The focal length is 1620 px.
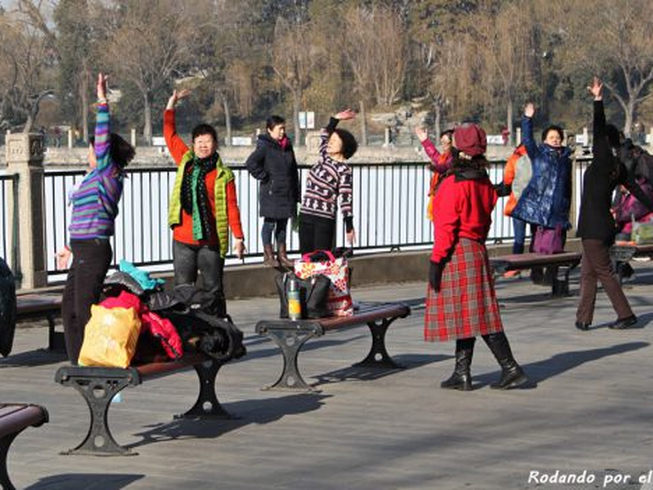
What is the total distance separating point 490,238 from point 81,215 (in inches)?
496

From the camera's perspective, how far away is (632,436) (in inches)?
358

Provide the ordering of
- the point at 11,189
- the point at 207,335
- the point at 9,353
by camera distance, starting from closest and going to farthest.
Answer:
the point at 207,335
the point at 9,353
the point at 11,189

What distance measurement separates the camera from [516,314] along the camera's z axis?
15.4 metres

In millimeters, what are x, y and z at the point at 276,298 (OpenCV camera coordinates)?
(-527, 564, 17260)

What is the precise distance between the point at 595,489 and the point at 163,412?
10.6ft

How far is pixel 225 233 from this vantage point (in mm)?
11685

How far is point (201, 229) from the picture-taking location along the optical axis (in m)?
11.5

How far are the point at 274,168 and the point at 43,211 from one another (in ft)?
8.17

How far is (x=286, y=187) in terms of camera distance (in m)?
16.8

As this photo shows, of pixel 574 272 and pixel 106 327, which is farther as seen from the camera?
pixel 574 272

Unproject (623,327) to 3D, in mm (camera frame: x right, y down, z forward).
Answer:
(2561, 711, 14057)

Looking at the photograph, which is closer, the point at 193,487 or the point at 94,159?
the point at 193,487

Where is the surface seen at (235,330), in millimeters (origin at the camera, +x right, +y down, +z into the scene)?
(-528, 492, 9376)

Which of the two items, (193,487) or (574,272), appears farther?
(574,272)

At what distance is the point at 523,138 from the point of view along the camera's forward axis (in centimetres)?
1692

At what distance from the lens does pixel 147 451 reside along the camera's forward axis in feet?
28.5

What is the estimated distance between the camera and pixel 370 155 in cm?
7929

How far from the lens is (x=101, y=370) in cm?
849

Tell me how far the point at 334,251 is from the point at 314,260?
0.26 m

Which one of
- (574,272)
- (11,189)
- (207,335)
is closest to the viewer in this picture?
(207,335)

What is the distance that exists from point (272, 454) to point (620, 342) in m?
5.35

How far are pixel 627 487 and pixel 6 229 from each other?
908 centimetres
